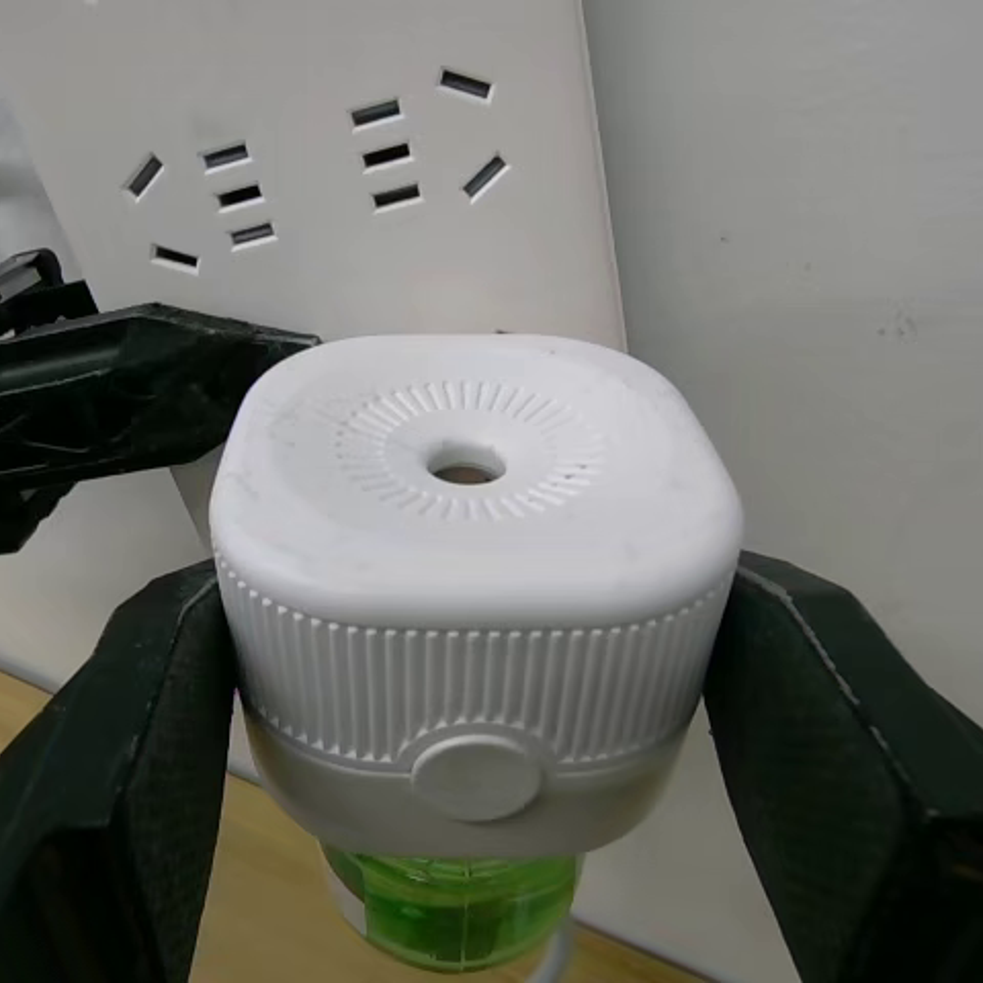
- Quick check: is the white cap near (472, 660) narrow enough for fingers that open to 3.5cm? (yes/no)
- No
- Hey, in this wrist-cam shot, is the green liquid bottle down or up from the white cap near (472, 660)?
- Down
